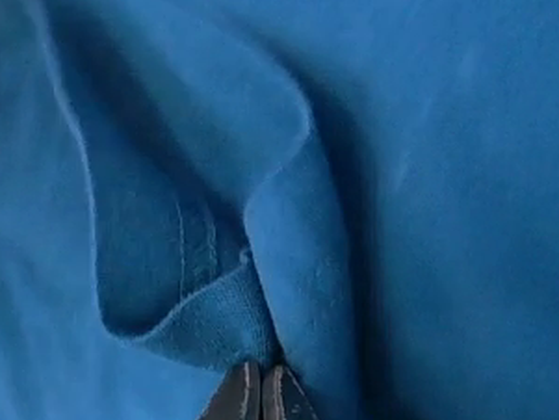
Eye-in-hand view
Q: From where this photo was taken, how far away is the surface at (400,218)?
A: 12.8 centimetres from the camera.
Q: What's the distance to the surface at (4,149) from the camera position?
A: Depth: 20.9 centimetres.
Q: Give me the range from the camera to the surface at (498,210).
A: That's 11.6 centimetres.
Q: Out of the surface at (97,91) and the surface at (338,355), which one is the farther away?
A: The surface at (97,91) is more distant.
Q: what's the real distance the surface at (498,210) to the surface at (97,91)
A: Somewhere around 10.2 centimetres.
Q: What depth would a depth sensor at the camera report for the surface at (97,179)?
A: It's roughly 16.4 centimetres from the lens.
